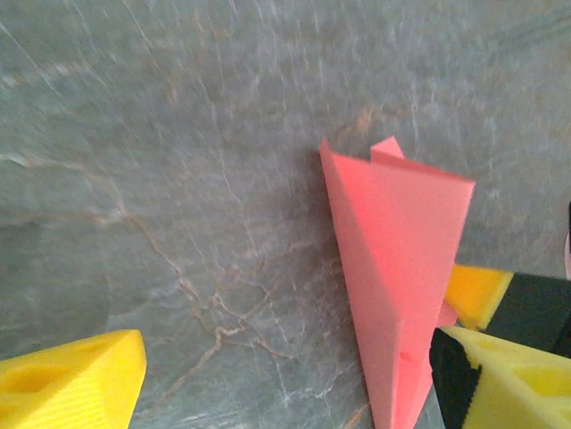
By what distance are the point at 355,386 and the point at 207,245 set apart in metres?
0.13

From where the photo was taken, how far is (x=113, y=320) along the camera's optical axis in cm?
12.7

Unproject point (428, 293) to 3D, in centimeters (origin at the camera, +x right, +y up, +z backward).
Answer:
(7.2, -4.0, -17.8)

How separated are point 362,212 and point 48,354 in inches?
5.57

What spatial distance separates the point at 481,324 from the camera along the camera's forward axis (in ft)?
0.60

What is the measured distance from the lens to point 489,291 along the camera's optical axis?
187mm

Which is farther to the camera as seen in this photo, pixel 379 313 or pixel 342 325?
pixel 342 325

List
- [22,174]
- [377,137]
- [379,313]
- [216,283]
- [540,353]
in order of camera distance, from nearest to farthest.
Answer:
[540,353] < [22,174] < [216,283] < [379,313] < [377,137]

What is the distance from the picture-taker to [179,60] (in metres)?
0.15

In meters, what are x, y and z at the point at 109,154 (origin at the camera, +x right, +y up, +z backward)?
(-0.065, 0.022, -0.129)

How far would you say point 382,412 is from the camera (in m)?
0.21

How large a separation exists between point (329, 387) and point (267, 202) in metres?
0.11

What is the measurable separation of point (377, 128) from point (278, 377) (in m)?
0.16

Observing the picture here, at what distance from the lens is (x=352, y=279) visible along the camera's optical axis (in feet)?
0.65

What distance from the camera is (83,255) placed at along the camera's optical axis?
0.398ft

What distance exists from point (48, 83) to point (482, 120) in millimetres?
356

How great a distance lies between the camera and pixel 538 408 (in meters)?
0.06

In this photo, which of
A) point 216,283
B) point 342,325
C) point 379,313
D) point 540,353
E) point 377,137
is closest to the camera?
point 540,353

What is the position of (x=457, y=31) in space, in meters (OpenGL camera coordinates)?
(0.155, 0.164, -0.318)

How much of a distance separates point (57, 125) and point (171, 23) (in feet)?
0.21

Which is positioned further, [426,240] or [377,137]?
[377,137]

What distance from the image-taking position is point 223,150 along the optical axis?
15.9 cm

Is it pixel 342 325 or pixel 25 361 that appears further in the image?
pixel 342 325
